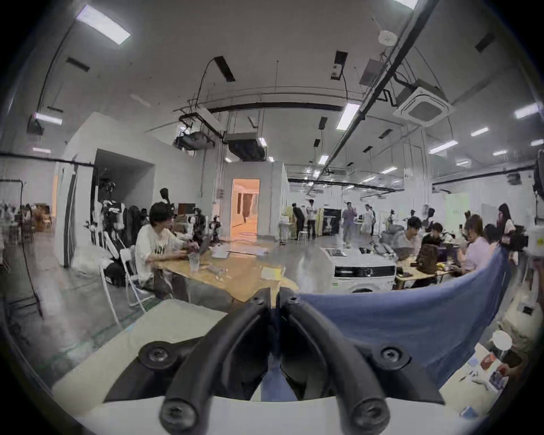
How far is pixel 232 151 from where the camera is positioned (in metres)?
5.254

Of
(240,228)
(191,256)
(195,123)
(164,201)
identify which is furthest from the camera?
(240,228)

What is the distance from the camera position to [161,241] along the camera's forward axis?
130.7cm

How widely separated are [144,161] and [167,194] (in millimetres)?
1574

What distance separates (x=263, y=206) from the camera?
20.281 ft

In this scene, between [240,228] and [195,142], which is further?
[240,228]

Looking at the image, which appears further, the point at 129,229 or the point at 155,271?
the point at 129,229

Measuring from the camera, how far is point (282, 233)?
6227 mm

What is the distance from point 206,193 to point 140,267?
192.47 inches

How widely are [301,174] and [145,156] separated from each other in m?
6.845

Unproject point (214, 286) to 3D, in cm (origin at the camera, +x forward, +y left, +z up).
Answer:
(93.2, 36.7, -43.6)

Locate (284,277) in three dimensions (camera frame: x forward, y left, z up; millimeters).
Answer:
(1894, -146, -735)

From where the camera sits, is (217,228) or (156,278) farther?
(217,228)

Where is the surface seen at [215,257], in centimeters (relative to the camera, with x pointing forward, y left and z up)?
(141.2, 53.1, -36.6)

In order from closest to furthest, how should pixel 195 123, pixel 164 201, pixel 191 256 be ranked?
pixel 191 256
pixel 164 201
pixel 195 123

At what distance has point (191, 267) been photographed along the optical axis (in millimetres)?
1047

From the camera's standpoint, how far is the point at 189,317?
765 millimetres

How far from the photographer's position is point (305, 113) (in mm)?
5462

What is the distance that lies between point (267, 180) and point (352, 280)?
5460mm

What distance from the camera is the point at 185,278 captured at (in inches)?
51.08

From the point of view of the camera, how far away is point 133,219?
10.120ft

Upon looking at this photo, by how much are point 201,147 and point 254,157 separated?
81.78 inches

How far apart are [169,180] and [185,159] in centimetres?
107.7
